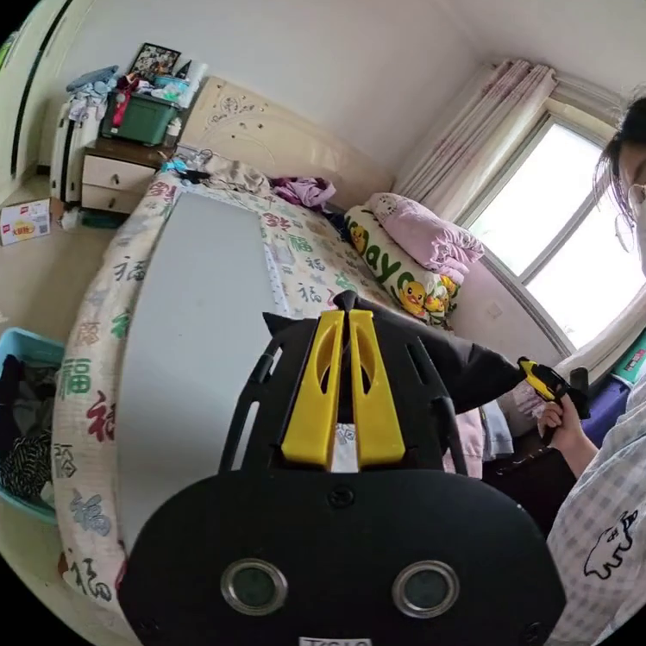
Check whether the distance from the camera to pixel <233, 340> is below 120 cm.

yes

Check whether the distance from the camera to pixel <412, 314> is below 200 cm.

yes

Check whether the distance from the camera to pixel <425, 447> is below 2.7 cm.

no

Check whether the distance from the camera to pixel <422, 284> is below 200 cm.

yes

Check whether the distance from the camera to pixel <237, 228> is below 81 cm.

no

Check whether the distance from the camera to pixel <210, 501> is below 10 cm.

yes

